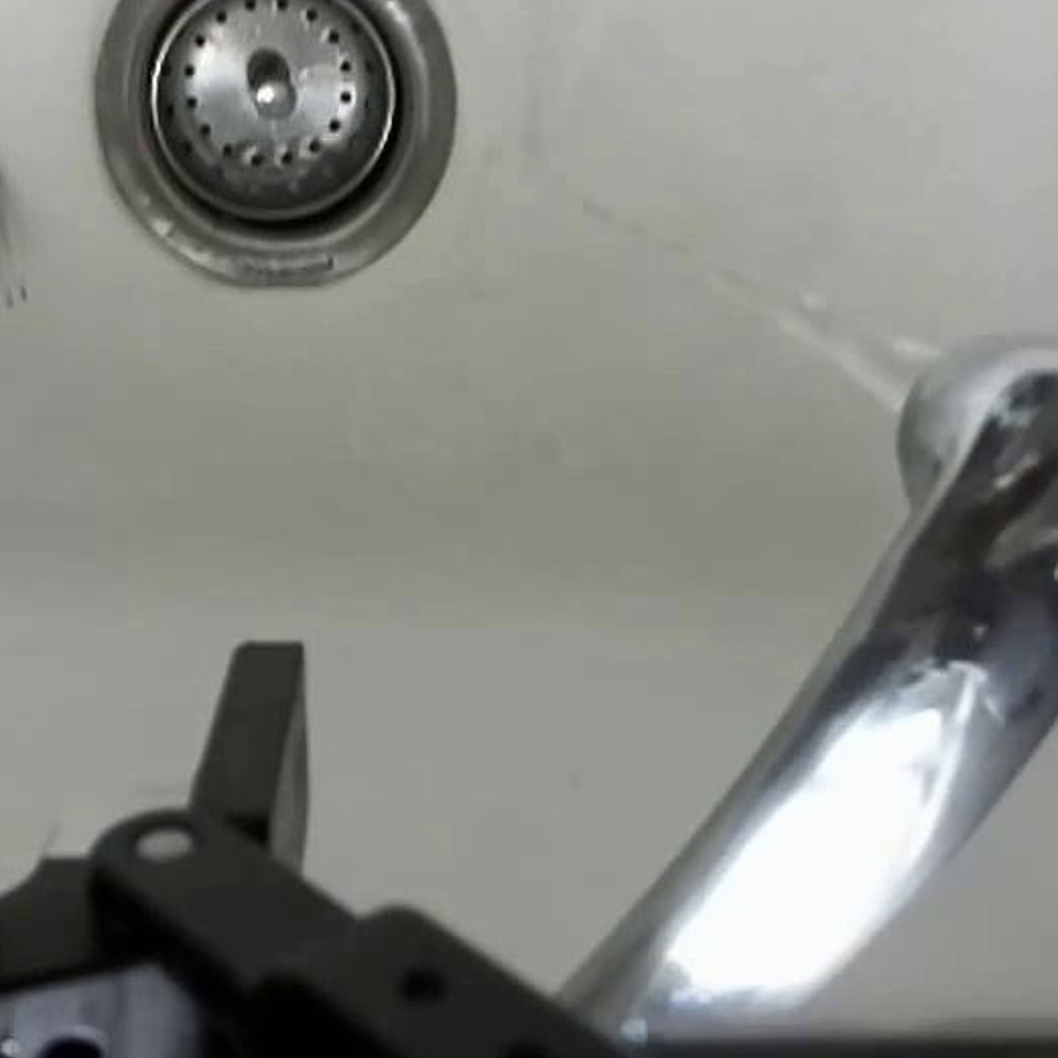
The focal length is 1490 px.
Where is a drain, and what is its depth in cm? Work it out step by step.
Pixel: (271, 70)
Opposite edges: (98, 97), (453, 97)
Apparent size = 453 − 98 = 355 px
Real size ≈ 11.3 cm
Distance = focal length × real size / apparent size = 1490 × 11.3 / 355 = 47.4 cm
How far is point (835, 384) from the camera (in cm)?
52.0
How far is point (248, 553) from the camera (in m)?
0.52
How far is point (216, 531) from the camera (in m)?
0.51
